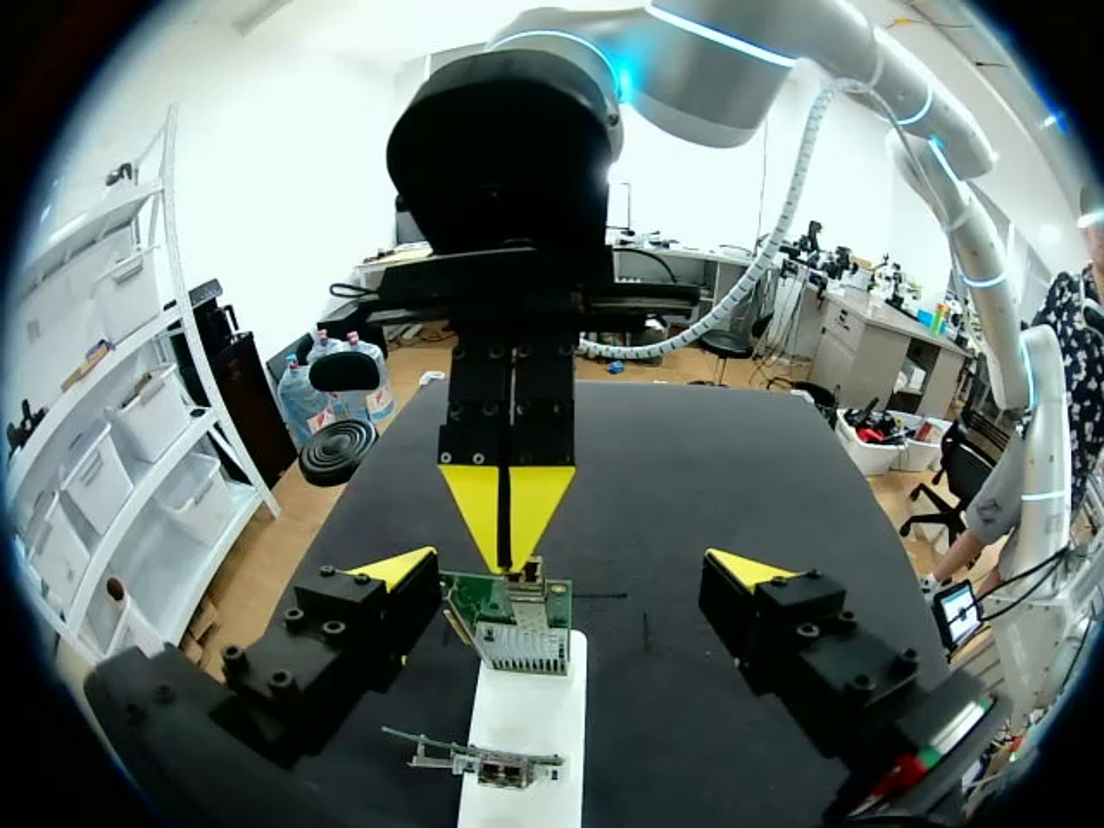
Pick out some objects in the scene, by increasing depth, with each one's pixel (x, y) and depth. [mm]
black round stool: [332, 454], 1007 mm
white storage bin: [871, 459], 1329 mm
large water bottle: [307, 409], 1507 mm
large water bottle: [380, 402], 1746 mm
black round stool: [727, 345], 1786 mm

